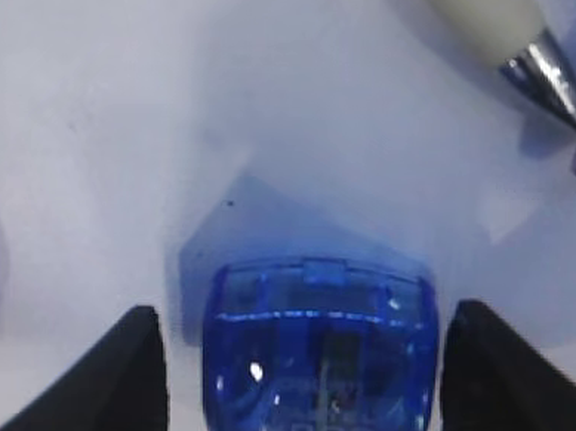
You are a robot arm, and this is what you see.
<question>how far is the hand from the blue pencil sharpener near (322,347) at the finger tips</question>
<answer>1.4 centimeters</answer>
